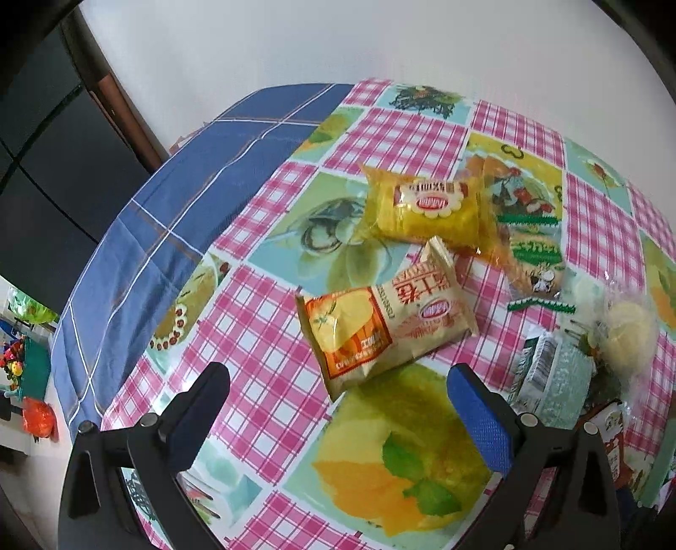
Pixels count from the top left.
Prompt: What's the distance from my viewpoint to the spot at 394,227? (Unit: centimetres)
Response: The spot at 394,227 sits about 16.9cm away.

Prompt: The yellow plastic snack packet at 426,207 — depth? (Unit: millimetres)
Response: The depth is 152mm.

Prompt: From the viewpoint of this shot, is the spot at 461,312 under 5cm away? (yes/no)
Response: no

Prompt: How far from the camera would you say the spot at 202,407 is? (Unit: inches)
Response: The depth is 3.1in.

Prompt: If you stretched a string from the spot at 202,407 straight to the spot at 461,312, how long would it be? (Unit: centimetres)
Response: About 13.2cm.

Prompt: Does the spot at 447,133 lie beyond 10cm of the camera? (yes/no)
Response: yes

